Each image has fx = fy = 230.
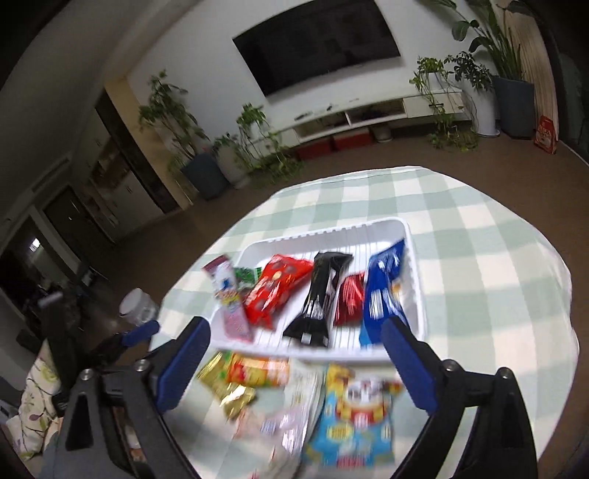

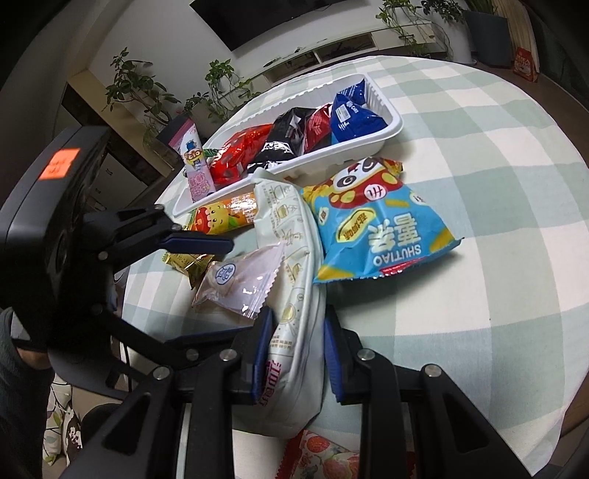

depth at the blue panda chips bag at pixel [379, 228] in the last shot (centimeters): 10.1
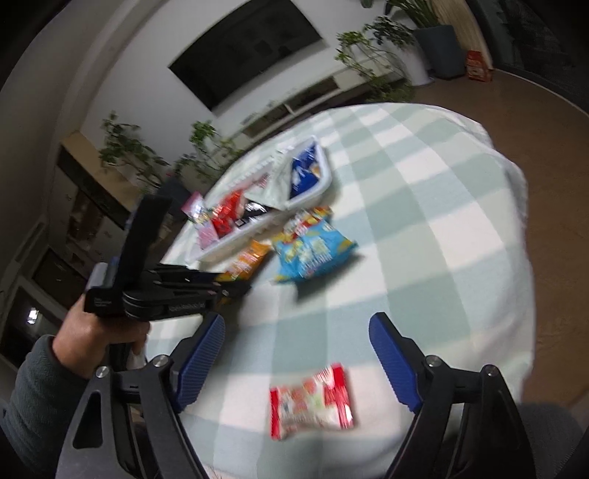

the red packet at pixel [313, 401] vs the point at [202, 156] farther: point at [202, 156]
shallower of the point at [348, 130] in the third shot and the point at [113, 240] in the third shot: point at [348, 130] in the third shot
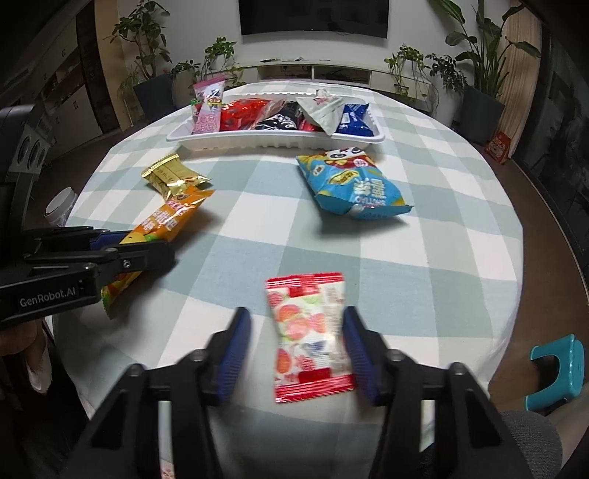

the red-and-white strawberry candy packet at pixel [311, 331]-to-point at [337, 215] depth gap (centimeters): 6.4
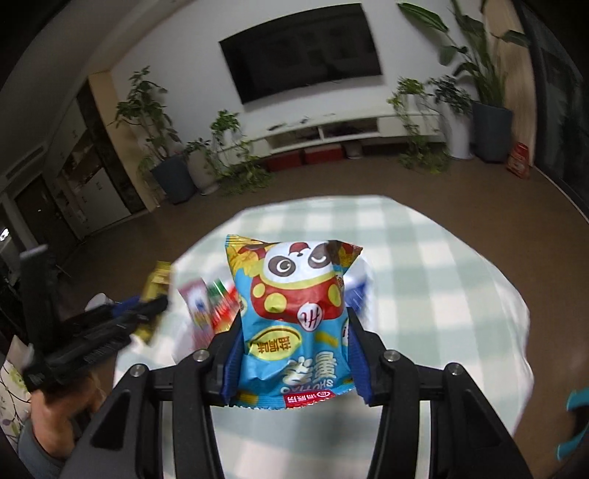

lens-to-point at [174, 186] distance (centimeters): 215.0
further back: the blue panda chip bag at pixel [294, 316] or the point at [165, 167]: point at [165, 167]
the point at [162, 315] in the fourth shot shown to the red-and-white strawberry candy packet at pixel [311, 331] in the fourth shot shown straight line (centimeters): 9.7
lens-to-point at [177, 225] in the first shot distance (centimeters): 248.5
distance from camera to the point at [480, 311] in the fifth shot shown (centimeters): 21.5
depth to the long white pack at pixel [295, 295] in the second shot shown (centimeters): 10.4
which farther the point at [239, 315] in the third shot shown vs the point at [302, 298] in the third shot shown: point at [239, 315] in the third shot shown
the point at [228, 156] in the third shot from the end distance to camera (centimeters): 205.3
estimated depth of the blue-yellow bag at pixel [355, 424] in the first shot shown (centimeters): 14.0
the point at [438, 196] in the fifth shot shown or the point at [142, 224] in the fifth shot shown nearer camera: point at [438, 196] in the fifth shot shown
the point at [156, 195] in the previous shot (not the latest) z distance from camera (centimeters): 20.3
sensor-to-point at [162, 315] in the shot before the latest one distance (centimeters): 12.7
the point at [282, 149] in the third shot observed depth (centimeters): 50.2
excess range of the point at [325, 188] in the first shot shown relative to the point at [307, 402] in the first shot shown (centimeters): 31.3
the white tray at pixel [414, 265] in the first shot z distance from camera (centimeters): 22.5
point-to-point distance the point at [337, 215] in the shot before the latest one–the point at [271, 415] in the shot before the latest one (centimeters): 14.7
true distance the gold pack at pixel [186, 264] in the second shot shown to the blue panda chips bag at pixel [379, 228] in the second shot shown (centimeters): 17.7
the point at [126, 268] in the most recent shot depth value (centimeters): 168.4
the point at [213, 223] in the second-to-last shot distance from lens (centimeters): 17.4
